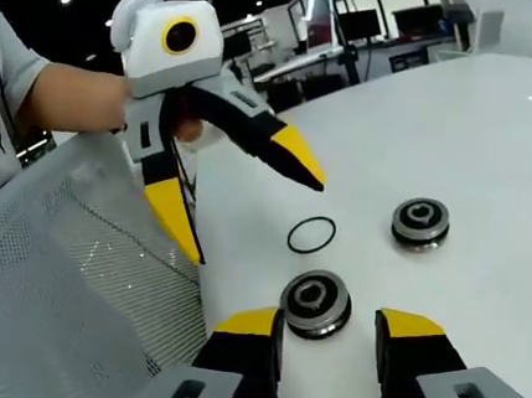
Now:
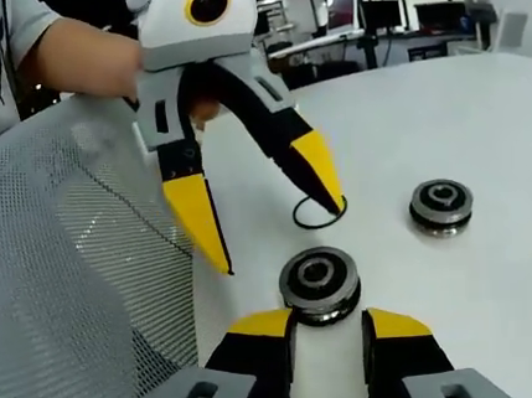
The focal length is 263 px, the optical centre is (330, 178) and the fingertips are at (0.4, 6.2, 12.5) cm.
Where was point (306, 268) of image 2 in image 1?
[302, 291]
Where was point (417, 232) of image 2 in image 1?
[399, 250]
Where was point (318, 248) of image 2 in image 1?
[311, 272]
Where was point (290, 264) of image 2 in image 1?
[288, 288]
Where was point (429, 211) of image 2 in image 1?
[409, 230]
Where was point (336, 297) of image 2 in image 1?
[330, 314]
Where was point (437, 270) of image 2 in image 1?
[419, 282]
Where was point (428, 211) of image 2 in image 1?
[408, 230]
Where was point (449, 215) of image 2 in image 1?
[428, 231]
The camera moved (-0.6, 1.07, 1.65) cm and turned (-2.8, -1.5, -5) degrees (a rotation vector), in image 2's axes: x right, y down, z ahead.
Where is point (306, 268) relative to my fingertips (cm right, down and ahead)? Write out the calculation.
In image 1: (302, 291)
Lens distortion: small
With the camera's turn undone = (302, 291) rotated by (2.8, 1.5, 5) degrees = (300, 273)
Parallax in x = 300 - 306 = -6 px, too small to triangulate
Depth by eye ≈ 13.1 cm
Right of the camera ≈ -1.2 cm
Down from the camera ≈ 4.7 cm
Offset = (right, down, depth) - fingertips = (-1.2, 4.7, 13.1) - (0.4, 6.2, 12.5) = (-1.6, -1.5, 0.6) cm
Between the fingers? maybe
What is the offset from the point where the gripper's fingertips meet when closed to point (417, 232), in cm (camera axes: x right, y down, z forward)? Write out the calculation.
In image 1: (399, 250)
Lens distortion: small
With the camera's turn undone = (399, 250) rotated by (2.8, 1.5, 5) degrees = (400, 243)
Parallax in x = 400 - 417 = -17 px
Pixels from centre = 400 - 330 = 70 px
Depth = (focal length × move right - pixels from centre × move ahead) / parallax = (263 × (-0.6) - 70 × 1.65) / (-17) = (-157.8 - 115.5) / (-17) = -273.3 / (-17) = 16.1 cm
Right of the camera ≈ 5.6 cm
Down from the camera ≈ 3.5 cm
Offset = (right, down, depth) - fingertips = (5.6, 3.5, 16.1) - (0.4, 6.2, 12.5) = (5.2, -2.7, 3.6) cm
Between the fingers? no
